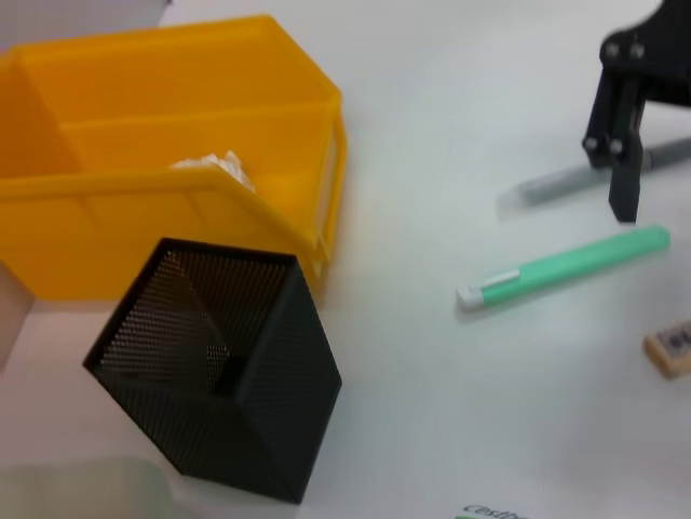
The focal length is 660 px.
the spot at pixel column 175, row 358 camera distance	33.0 centimeters.
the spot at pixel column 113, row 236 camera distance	38.1 centimeters.
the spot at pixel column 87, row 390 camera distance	40.2 centimeters.
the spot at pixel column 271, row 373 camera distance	27.3 centimeters.
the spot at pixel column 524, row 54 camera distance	53.7 centimeters.
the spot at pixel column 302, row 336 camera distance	30.2 centimeters.
